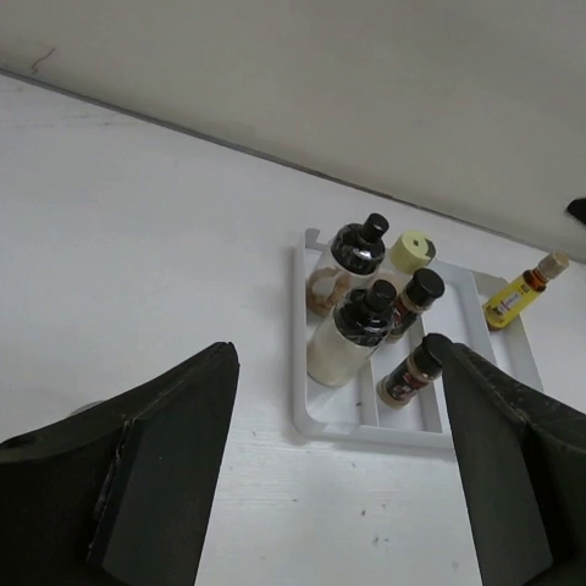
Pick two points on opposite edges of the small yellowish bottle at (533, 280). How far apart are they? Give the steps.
True span ≈ 14.1 cm
Edge pixels: (487, 322), (562, 254)
Span in the image = √((562 - 487)² + (322 - 254)²) = 101 px
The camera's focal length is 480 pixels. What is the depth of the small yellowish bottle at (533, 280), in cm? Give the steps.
Distance = focal length · true span / span in the image = 480 · 14.1 / 101 = 67.0 cm
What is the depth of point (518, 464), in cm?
8.0
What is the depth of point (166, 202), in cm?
57.7
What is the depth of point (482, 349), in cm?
64.8
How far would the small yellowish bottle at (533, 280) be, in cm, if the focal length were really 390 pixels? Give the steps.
Distance = focal length · true span / span in the image = 390 · 14.1 / 101 = 54.4 cm
